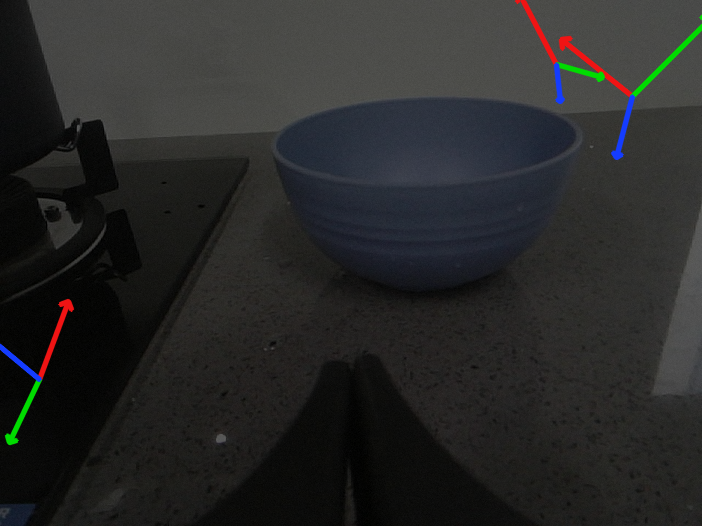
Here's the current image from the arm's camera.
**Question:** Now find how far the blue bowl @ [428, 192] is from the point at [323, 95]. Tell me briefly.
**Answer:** Roughly 0.392m in a straight line.

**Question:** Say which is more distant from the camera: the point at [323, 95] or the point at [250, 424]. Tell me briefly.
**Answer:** The point at [323, 95].

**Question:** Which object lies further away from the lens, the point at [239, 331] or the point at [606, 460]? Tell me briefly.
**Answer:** The point at [239, 331] is more distant.

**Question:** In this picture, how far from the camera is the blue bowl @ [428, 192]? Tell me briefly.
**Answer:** About 0.202m from the camera.

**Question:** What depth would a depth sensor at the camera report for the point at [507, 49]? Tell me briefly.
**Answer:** Somewhere near 0.552m.

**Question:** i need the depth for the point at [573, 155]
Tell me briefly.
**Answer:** 0.223m or so.

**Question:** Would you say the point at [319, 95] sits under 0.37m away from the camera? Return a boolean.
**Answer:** False

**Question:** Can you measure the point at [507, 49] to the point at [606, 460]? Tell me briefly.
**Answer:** About 0.470m.

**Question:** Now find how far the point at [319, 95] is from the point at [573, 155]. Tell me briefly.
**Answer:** Around 0.384m, point to point.

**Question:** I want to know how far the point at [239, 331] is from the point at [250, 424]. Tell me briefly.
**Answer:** 0.061m or so.

